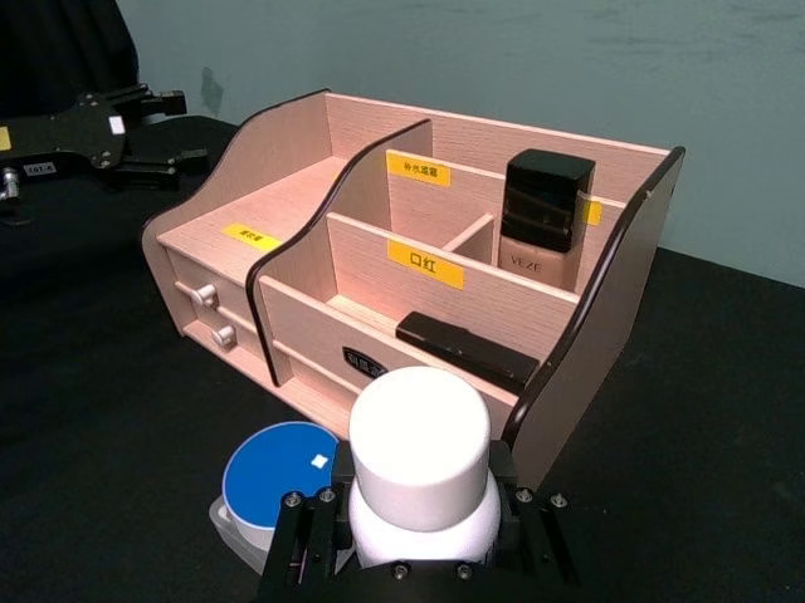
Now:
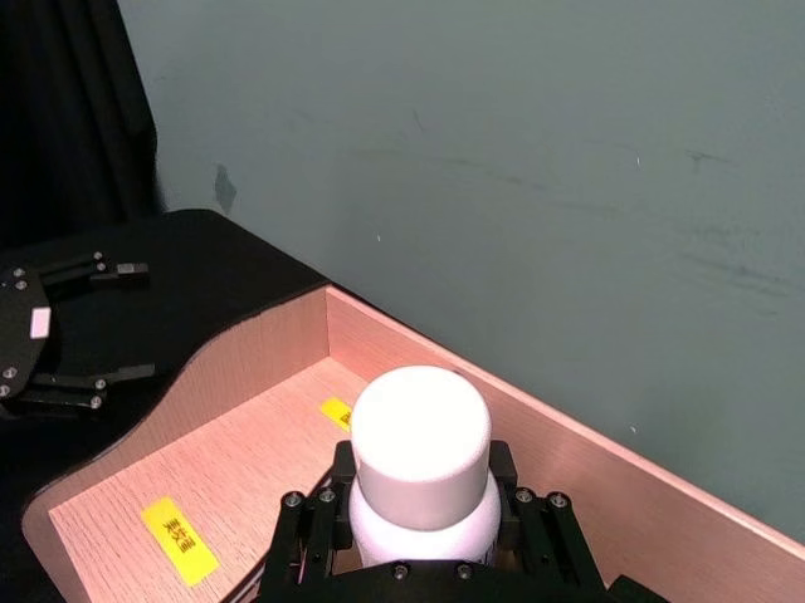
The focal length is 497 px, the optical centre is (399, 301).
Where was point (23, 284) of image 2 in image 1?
[96, 103]
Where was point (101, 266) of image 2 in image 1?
[148, 93]
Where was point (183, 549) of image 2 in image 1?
[255, 240]
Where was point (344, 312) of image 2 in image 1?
[340, 108]
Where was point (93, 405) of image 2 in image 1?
[170, 171]
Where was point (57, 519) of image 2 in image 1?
[164, 239]
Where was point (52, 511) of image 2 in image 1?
[159, 236]
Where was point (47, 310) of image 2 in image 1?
[119, 118]
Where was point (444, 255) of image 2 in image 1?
[413, 96]
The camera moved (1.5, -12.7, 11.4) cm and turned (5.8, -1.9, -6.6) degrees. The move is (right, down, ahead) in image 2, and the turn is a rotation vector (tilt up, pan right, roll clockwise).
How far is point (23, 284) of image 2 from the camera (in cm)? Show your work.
Match in image 1: (96, 103)
Lens distortion: small
Corrected for the turn = (96, 103) rotated by (-5.8, 1.9, 6.6) degrees = (149, 132)
Parallax in y = 132 - 284 = -152 px
Pixels from centre = 132 - 301 = -169 px
Depth = (focal length · move down - pixels from centre · move ahead) / parallax = (497 · (-12.7) - (-169) · 11.4) / (-152) = (-6311.9 - (-1926.6)) / (-152) = -4385.3 / (-152) = 28.9 cm
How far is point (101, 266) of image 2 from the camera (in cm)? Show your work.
Match in image 1: (148, 93)
Lens distortion: small
Corrected for the turn = (148, 93) rotated by (-5.8, 1.9, 6.6) degrees = (199, 128)
Parallax in y = 128 - 266 = -138 px
Pixels from centre = 128 - 301 = -173 px
Depth = (focal length · move down - pixels from centre · move ahead) / parallax = (497 · (-12.7) - (-173) · 11.4) / (-138) = (-6311.9 - (-1972.2)) / (-138) = -4339.7 / (-138) = 31.4 cm
